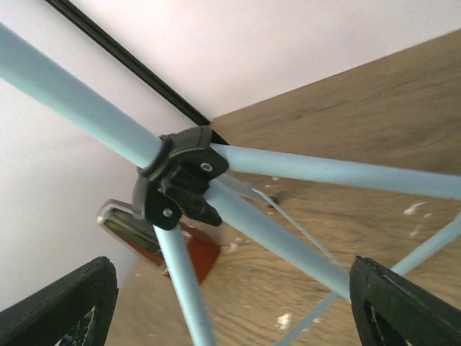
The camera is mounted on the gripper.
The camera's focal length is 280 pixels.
Prompt: Should the camera pan right to bring the metronome near (132, 226) to the centre of the shot?
Response: no

Prompt: In 'the metronome near (132, 226) is ___ the camera than the hub near (180, 176)', which phrase, closer to or farther from, would make the sentence right?
Response: farther from

